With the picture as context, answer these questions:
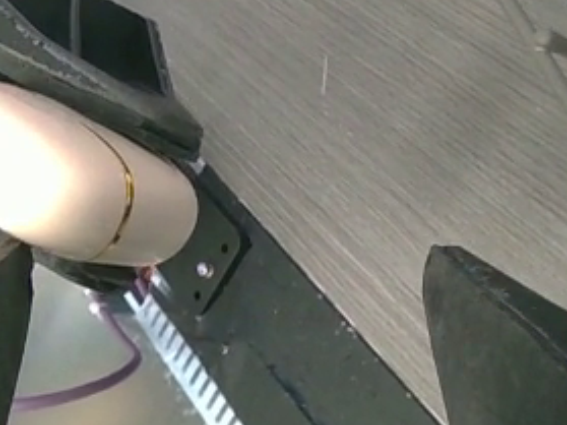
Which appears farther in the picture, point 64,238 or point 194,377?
point 194,377

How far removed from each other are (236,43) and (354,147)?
12.5 cm

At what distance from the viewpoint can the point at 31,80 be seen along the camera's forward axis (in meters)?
0.16

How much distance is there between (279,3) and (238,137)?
90mm

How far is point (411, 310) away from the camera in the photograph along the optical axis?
1.401 feet

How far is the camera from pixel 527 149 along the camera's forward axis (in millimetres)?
388

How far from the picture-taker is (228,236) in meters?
0.51

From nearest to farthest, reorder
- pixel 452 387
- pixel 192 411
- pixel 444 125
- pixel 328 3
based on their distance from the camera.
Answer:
pixel 452 387 → pixel 444 125 → pixel 328 3 → pixel 192 411

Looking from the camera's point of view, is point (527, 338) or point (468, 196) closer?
point (527, 338)

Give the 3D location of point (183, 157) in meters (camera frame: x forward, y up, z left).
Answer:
(0.157, 0.011, 0.020)

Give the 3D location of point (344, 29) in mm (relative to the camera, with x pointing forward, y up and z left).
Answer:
(467, 108, -35)

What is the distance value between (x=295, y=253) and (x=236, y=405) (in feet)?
0.34

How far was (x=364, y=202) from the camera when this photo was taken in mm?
450

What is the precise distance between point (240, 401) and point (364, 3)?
0.833 ft

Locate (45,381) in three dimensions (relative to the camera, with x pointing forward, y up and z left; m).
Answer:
(0.657, -0.139, 0.197)

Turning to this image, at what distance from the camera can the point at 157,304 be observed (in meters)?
0.56

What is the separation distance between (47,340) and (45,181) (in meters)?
0.56

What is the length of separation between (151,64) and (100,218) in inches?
3.00

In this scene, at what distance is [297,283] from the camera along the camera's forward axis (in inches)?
18.87

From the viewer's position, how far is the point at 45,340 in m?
0.66

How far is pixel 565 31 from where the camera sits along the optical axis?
37.6 cm

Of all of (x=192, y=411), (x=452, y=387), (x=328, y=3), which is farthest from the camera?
(x=192, y=411)
